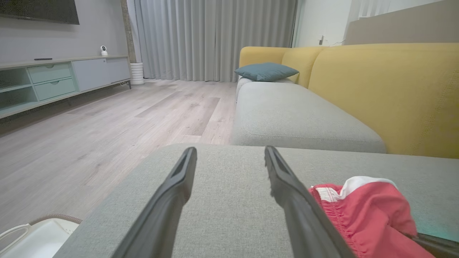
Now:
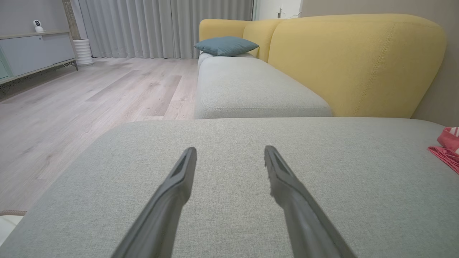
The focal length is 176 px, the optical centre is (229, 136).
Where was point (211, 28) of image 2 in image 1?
[251, 55]
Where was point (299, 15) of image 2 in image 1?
[344, 43]
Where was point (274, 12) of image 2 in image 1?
[315, 39]
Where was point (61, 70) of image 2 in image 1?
[117, 88]
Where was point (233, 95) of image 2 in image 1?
[275, 122]
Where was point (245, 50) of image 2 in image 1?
[284, 76]
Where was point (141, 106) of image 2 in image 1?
[181, 124]
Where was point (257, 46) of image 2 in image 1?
[297, 72]
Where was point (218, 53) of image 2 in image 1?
[258, 78]
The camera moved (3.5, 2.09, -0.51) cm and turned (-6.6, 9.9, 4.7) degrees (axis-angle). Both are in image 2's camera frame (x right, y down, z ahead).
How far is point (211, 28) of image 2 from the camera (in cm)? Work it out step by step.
Same point in image 1: (251, 55)
Lens distortion: small
Without the rotation = (251, 55) rotated by (6.6, -9.9, -4.7) degrees = (213, 29)
Disparity in x = 213 - 211 = 2 px, too small to triangulate
Depth by eye: about 252.3 cm
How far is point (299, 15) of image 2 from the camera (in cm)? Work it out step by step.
Same point in image 1: (344, 43)
Lens distortion: small
Without the rotation = (344, 43) rotated by (6.6, -9.9, -4.7) degrees = (303, 17)
Disparity in x = 303 - 299 = 4 px, too small to triangulate
Depth by eye: about 159.7 cm
